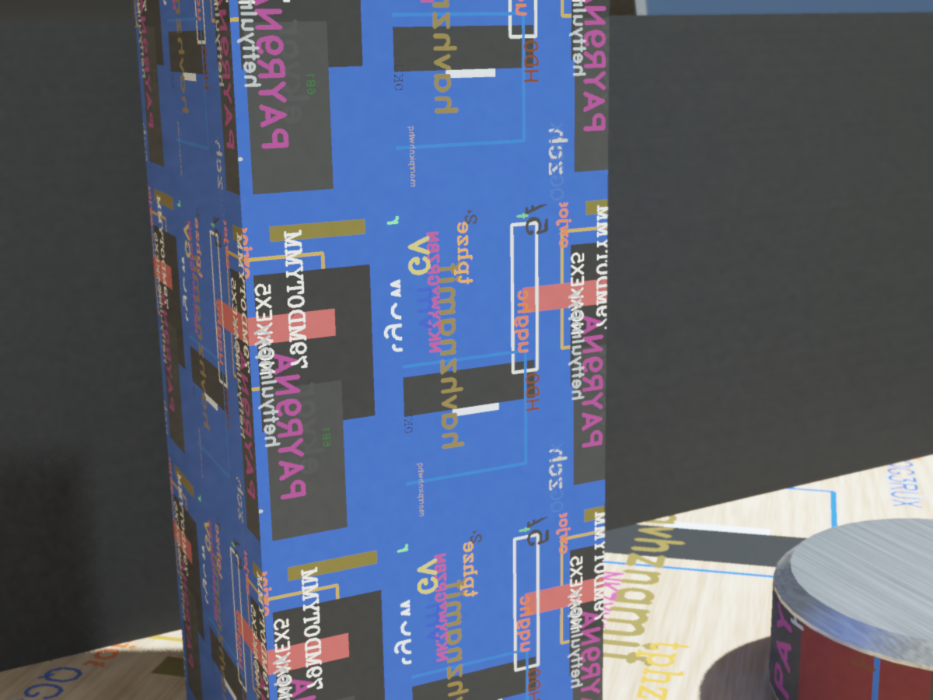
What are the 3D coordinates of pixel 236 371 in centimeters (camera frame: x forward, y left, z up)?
(24.2, 4.3, -0.4)

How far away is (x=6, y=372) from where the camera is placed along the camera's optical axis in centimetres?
33.4

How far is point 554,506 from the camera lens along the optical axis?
26.8 cm

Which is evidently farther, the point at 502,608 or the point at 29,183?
the point at 29,183

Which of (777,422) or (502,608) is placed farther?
(777,422)

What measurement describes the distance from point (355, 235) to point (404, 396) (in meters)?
0.03

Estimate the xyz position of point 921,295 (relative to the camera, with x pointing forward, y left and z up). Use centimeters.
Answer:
(49.0, -17.3, 2.1)

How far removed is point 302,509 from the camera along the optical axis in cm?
24.3

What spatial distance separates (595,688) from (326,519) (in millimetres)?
78

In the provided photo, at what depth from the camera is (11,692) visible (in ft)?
1.11

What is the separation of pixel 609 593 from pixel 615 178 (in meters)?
0.13

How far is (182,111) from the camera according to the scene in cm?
25.7

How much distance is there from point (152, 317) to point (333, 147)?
0.14 metres

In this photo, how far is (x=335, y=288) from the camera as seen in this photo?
237 mm

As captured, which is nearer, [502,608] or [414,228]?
[414,228]

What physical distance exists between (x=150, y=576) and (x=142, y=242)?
0.311 feet

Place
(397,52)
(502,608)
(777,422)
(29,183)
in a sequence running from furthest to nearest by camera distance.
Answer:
(777,422)
(29,183)
(502,608)
(397,52)

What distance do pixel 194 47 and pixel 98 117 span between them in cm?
9.9

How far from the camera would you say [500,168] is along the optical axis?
0.809 feet

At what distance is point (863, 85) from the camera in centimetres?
45.5

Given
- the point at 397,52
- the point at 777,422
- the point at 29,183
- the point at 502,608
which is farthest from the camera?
the point at 777,422

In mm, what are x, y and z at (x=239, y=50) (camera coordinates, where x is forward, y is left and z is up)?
(220, 39, 51)

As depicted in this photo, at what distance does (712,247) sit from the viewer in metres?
0.44
